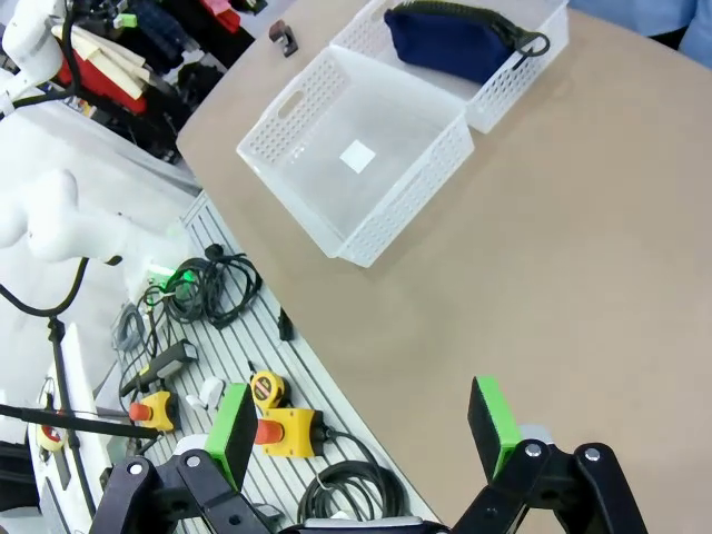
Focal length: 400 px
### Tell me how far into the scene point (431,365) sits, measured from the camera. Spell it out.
forty centimetres

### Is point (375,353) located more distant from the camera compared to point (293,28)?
no

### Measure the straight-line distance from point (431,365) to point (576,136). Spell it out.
thirty centimetres

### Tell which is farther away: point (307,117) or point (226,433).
point (307,117)

